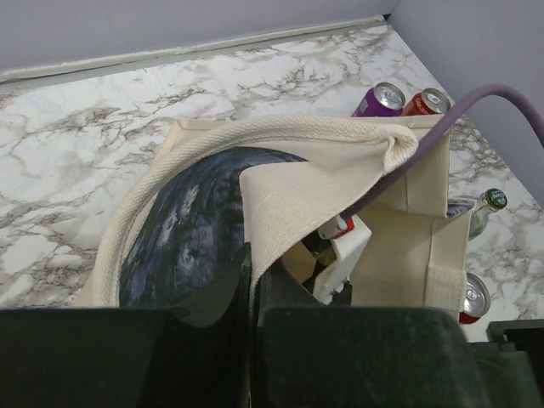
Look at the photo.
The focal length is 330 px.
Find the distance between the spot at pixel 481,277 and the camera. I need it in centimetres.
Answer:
It's 55.3 centimetres away.
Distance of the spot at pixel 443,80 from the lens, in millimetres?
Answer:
Its depth is about 772 millimetres.
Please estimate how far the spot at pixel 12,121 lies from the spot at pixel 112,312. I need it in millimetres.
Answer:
It's about 570 millimetres.
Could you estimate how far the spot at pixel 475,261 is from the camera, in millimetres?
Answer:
Its depth is about 565 millimetres.
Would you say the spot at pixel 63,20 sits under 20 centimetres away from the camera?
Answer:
no
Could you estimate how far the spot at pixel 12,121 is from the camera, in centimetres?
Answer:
About 46.2 centimetres from the camera.
